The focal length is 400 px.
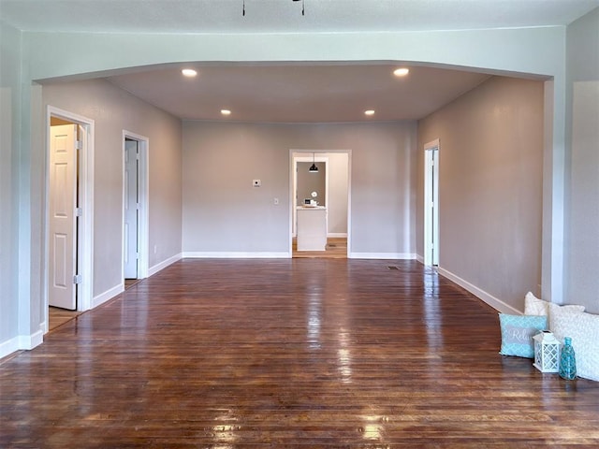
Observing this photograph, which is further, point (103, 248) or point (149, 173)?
point (149, 173)

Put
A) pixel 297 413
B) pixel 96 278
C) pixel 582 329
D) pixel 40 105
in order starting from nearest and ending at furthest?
1. pixel 297 413
2. pixel 582 329
3. pixel 40 105
4. pixel 96 278

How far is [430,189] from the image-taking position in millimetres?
7066

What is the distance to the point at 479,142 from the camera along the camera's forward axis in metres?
4.86

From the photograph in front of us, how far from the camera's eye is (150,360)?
3.05m

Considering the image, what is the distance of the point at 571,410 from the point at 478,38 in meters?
2.65

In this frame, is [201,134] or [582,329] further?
[201,134]

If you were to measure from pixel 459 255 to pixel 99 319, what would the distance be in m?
4.56

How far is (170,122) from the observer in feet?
23.3

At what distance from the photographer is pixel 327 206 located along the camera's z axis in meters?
11.9

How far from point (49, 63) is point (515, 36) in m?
3.66

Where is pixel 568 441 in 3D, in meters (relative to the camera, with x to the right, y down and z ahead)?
(1.37, 1.11, 2.04)

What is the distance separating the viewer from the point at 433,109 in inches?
253

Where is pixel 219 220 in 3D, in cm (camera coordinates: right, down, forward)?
(-160, -8, 798)

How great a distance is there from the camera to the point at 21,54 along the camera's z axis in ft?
10.4

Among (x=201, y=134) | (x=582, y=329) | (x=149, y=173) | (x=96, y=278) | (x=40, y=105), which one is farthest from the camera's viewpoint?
(x=201, y=134)

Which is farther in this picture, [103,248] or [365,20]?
[103,248]

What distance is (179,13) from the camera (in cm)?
282

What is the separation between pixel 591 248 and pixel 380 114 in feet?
14.9

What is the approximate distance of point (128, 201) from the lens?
5906 mm

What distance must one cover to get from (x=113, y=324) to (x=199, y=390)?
5.89ft

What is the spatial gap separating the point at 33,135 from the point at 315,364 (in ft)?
9.44

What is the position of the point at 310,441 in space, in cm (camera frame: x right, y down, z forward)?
(6, 111, 204)
